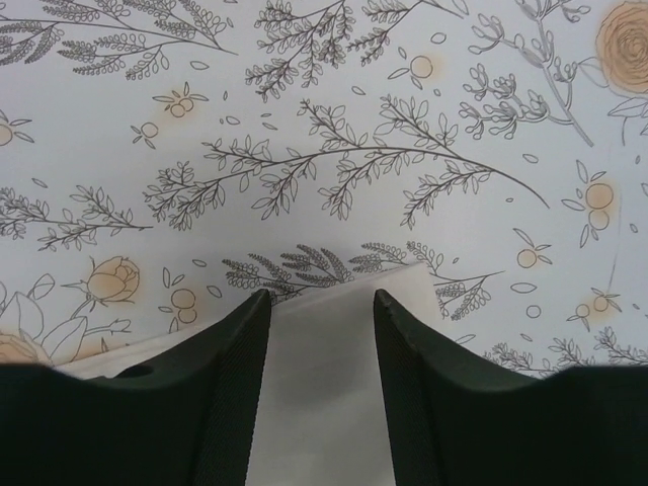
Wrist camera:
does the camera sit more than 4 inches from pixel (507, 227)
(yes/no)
Yes
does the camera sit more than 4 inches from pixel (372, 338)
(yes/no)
Yes
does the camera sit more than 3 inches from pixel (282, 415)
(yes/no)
Yes
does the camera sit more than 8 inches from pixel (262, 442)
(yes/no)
No
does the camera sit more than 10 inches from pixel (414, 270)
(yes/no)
No
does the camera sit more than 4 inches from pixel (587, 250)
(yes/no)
Yes
